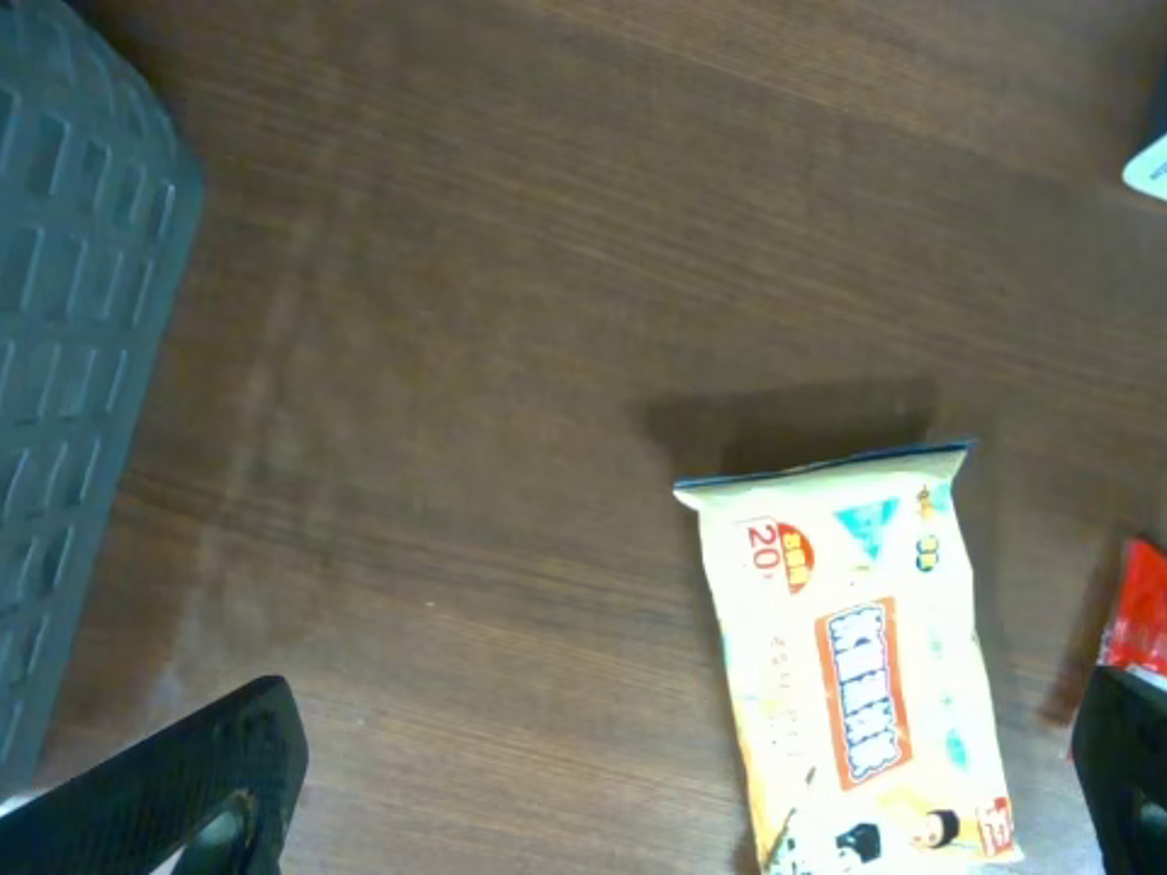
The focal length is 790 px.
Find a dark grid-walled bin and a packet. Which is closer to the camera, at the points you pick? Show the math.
Dark grid-walled bin: pixel (57, 178), depth ≈ 23.7 cm
Packet: pixel (835, 557), depth ≈ 34.2 cm
Comparison: 23.7 < 34.2
Answer: dark grid-walled bin
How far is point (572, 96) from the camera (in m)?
0.37
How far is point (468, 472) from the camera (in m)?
0.37
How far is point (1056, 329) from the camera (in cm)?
39.0
